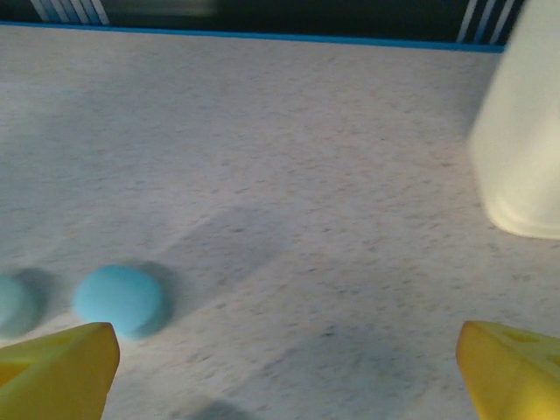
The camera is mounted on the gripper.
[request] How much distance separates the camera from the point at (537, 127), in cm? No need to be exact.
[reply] That's 19 centimetres.
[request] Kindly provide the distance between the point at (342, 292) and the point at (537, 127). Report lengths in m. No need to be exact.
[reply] Around 0.15 metres.
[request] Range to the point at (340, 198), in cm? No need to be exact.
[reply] The camera is 28 centimetres from the point at (340, 198).
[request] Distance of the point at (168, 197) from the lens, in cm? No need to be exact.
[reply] About 29 centimetres.
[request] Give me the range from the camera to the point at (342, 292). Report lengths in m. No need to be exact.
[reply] Its depth is about 0.23 metres.
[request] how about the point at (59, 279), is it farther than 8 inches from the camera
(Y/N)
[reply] Y
